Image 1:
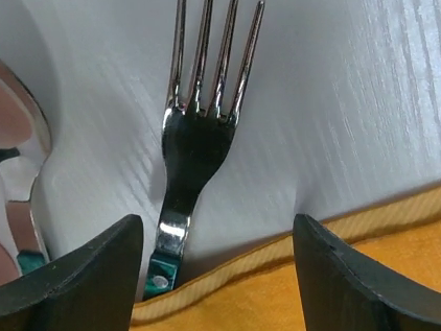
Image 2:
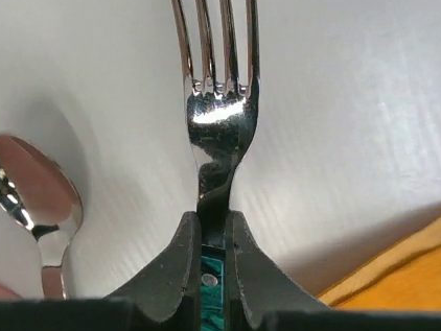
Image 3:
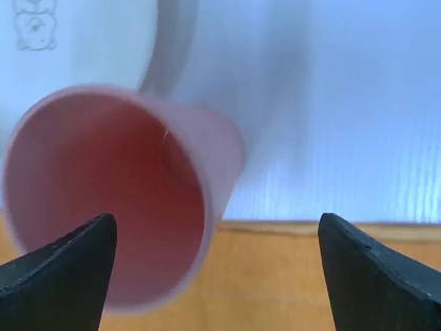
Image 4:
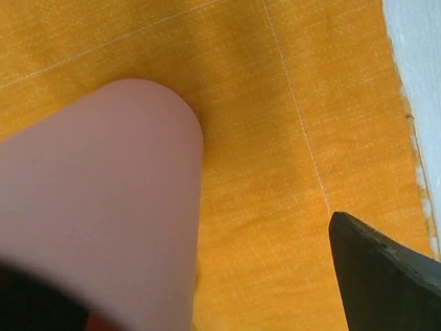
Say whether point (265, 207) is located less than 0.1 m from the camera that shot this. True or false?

False

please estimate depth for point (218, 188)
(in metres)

0.21 m

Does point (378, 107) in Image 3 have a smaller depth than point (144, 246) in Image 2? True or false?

False

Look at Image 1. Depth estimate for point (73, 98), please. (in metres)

0.14 m

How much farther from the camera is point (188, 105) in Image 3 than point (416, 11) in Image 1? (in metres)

0.15 m

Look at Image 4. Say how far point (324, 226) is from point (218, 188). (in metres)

0.06 m

